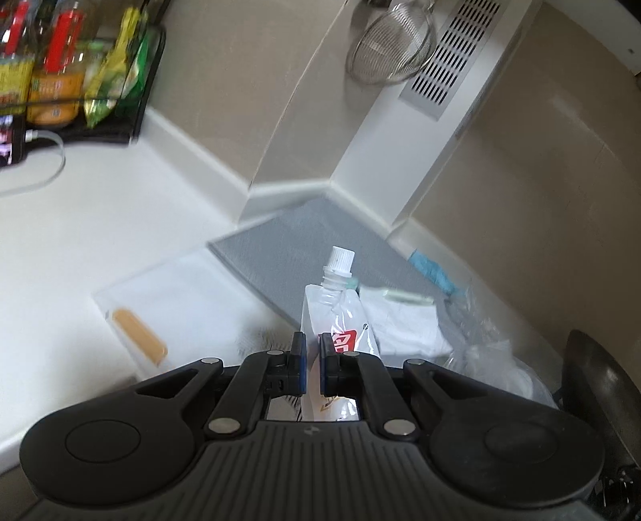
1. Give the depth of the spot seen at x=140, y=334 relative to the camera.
about 20.4 cm
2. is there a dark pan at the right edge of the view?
Yes, part of a dark pan is visible at the right edge.
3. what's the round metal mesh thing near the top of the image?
It's a wire mesh strainer.
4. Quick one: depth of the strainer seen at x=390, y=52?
about 32.1 cm
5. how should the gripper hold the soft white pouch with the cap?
Grip it gently and keep it upright so the contents don't get squeezed out.
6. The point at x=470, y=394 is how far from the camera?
about 7.2 cm
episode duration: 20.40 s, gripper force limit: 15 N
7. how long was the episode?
20.40 s
